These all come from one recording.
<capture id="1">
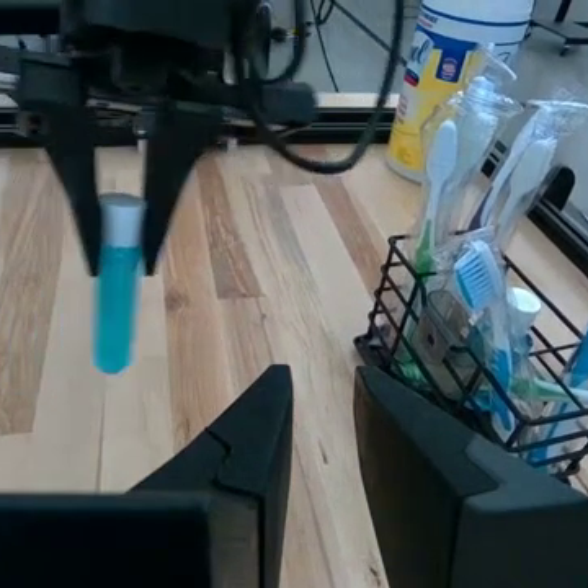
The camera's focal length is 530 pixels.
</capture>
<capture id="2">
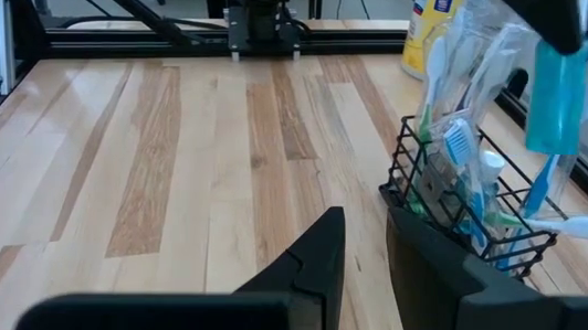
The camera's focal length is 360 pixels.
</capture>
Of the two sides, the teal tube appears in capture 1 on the left.
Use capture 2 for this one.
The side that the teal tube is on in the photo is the right.
